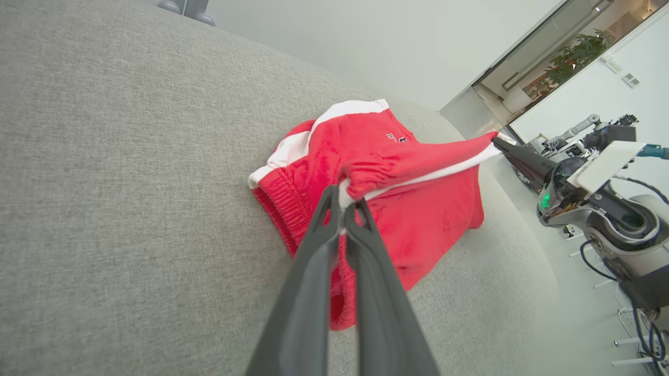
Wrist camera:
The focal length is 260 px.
Comparing how far the spot at (428, 306) and the spot at (212, 20) are from the camera, the nearer is the spot at (428, 306).
In the real scene, the spot at (397, 64) and the spot at (212, 20) are separated by 55.1 cm, point to point.
As the crow flies, the spot at (383, 65) to the spot at (428, 306) is 76.0 cm.
The z-distance from the camera to the spot at (383, 65) is 80.8 cm.
Seen from the camera, the spot at (397, 64) lies at a depth of 82.8 cm.
